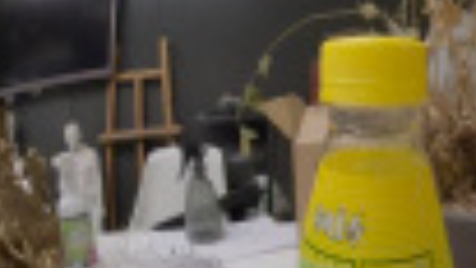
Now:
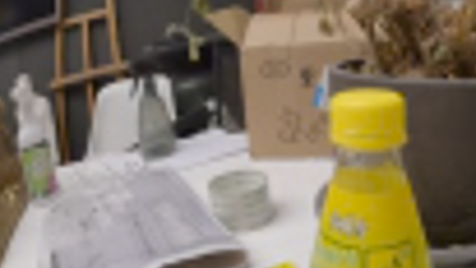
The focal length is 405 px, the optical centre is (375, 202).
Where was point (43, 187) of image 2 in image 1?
[82, 259]
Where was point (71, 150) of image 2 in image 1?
[118, 208]
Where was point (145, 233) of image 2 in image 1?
out of view
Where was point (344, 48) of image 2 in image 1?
hidden
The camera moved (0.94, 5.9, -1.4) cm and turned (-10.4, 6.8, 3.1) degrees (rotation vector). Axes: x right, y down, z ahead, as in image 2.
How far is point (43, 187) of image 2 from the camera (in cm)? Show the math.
Same point in image 1: (82, 259)
Lens distortion: too large to triangulate
Estimated depth ≈ 54.9 cm
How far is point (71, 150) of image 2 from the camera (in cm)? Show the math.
Same point in image 1: (118, 208)
Lens distortion: too large to triangulate
Estimated depth ≈ 189.2 cm
